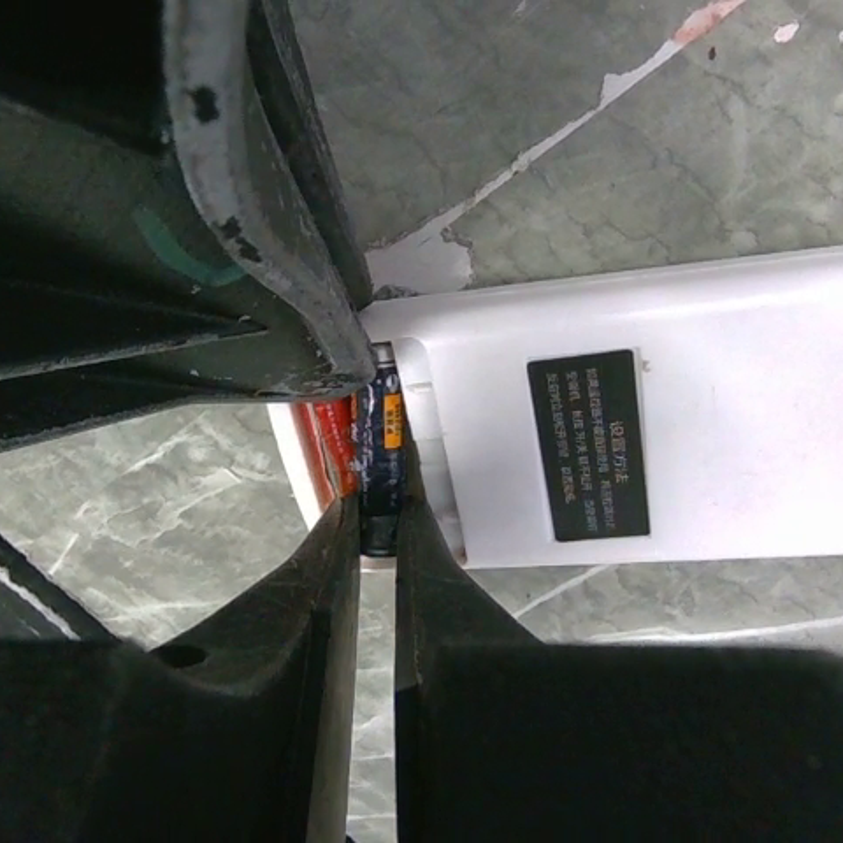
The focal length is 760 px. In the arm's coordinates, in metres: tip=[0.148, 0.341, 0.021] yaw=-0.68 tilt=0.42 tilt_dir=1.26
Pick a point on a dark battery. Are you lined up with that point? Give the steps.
Dark battery: pixel (374, 464)
Spot straight below the gripper: (395, 476)
Offset right in the image ≈ -0.001 m
Offset up in the image ≈ 0.012 m
Image right, in the arm's axes = (cos(yaw), sin(yaw)) = (cos(-0.68), sin(-0.68)) = (0.778, -0.629)
Image up, in the arm's axes = (-sin(yaw), cos(yaw)) = (0.629, 0.778)
Move = offset right × image right + offset up × image up = -0.001 × (0.778, -0.629) + 0.012 × (0.629, 0.778) = (0.007, 0.010) m
Goal = tip + move = (0.148, 0.341) + (0.007, 0.010) = (0.155, 0.351) m
Distance to move = √(0.007² + 0.010²) = 0.012 m
Lined up (within 0.02 m)? 0.012 < 0.02, so yes
